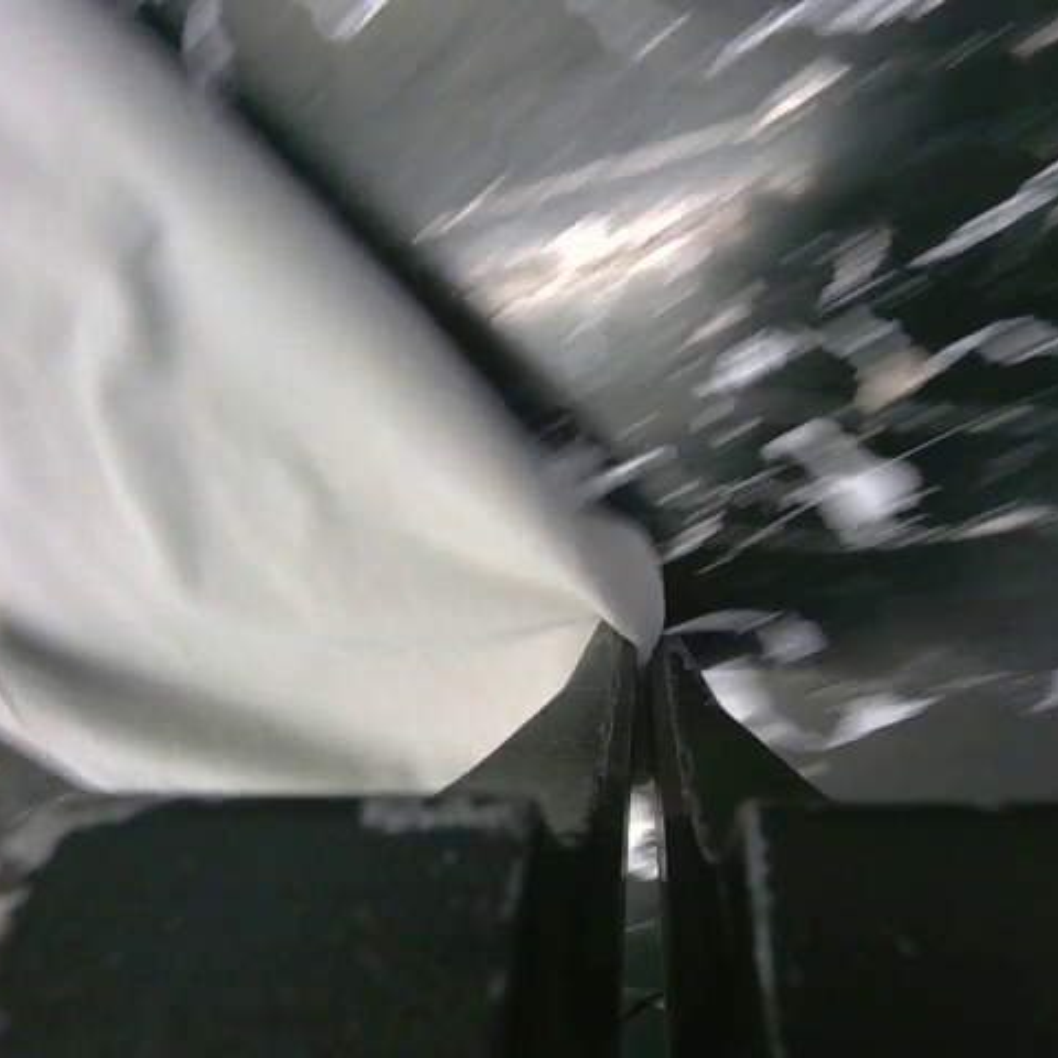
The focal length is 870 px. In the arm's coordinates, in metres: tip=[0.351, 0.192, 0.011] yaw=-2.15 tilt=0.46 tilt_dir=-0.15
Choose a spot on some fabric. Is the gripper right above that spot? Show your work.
Fabric: pixel (261, 552)
Going straight down, the gripper lands at: (646, 644)
Error right in the picture ≈ -0.074 m
Error up in the picture ≈ 0.010 m
Picture right, in the arm's axes = (cos(yaw), sin(yaw)) = (cos(-2.15), sin(-2.15)) = (-0.547, -0.837)
Picture up, in the arm's axes = (-sin(yaw), cos(yaw)) = (0.837, -0.547)
Move = error right × picture right + error up × picture up = -0.074 × (-0.547, -0.837) + 0.010 × (0.837, -0.547) = (0.049, 0.056) m
Target = tip + move = (0.351, 0.192) + (0.049, 0.056) = (0.400, 0.248) m
Length of the move = √(0.049² + 0.056²) = 0.074 m
Lined up (within 0.02 m)? 0.074 ≥ 0.02, so no
